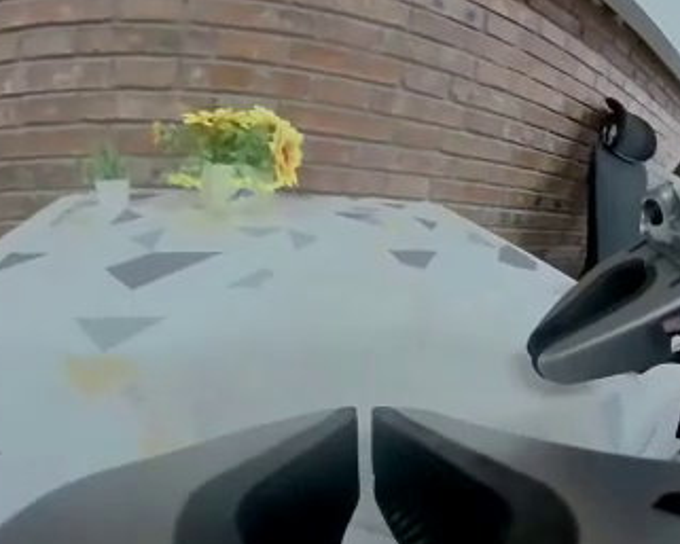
[request] So how far away from us is the spot at (x=267, y=94) in this picture? Roughly is fine. Don't use digits.
[reply] twenty-one inches
[request] Is it the spot at (x=422, y=407) or the spot at (x=278, y=341) that's closer to the camera?
[reply] the spot at (x=422, y=407)
[request] how far between the spot at (x=407, y=284) and the spot at (x=267, y=94)
Roughly is fine. Don't use digits.
[reply] eighteen inches
[request] The spot at (x=248, y=104) closer than 35 inches to the lens? (Y/N)
[reply] Y
[request] I'd like the distance from the camera to the spot at (x=407, y=284). Roughly is fine. Don't use digits.
[reply] fourteen inches
